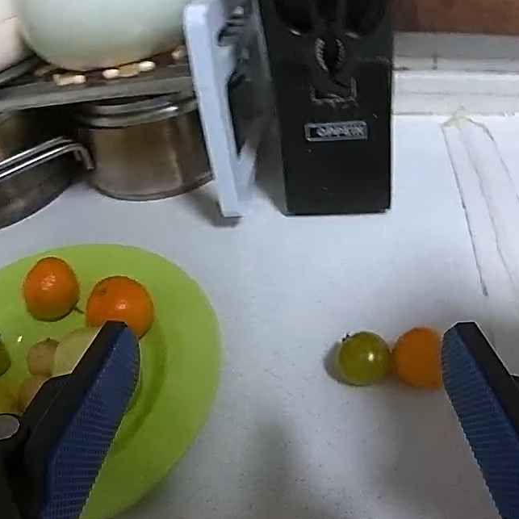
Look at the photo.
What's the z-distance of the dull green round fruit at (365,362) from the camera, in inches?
9.4 inches
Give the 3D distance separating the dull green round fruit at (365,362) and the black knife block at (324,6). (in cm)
20.1 centimeters
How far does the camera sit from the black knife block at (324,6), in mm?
278 millimeters
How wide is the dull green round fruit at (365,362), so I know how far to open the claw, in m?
0.028 meters
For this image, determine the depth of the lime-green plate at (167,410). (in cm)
23.2 centimeters
